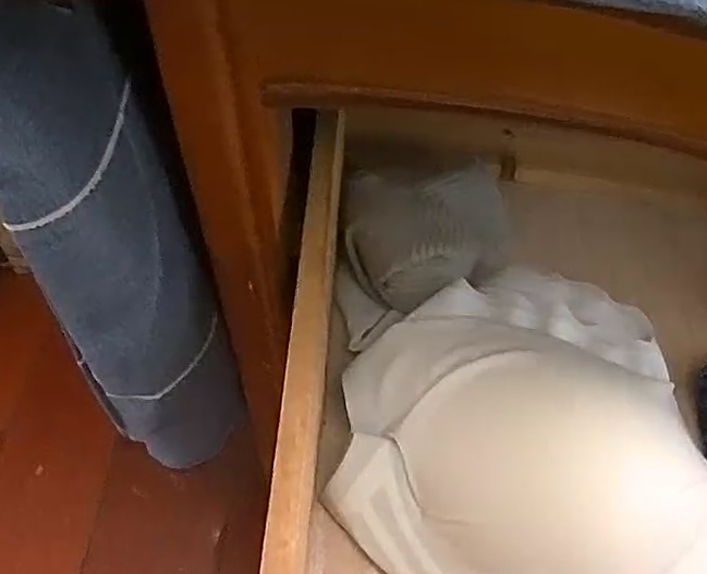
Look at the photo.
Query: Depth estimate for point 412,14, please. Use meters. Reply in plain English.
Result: Close to 0.174 m.
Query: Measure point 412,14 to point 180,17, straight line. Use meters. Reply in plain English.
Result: Around 0.064 m.
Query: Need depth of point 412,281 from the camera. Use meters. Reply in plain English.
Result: Roughly 0.288 m.
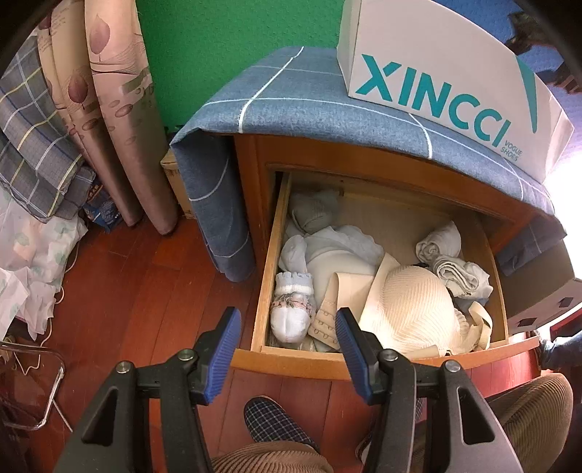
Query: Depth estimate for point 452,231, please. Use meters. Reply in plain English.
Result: Close to 0.304 m.
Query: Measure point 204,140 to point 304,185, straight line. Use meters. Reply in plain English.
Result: Around 0.231 m.
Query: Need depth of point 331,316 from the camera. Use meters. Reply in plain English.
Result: Roughly 0.245 m.
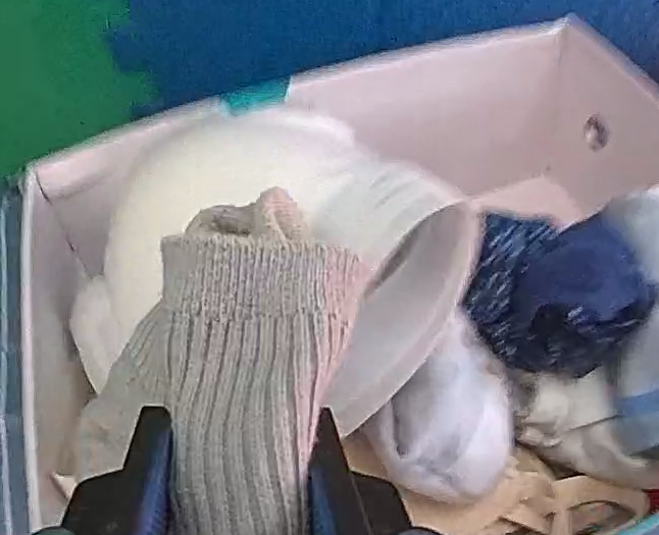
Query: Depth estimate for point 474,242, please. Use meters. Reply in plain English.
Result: Close to 0.165 m.
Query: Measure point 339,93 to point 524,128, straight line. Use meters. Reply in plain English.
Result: Around 0.132 m.
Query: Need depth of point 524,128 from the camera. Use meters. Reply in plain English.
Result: Roughly 0.363 m.
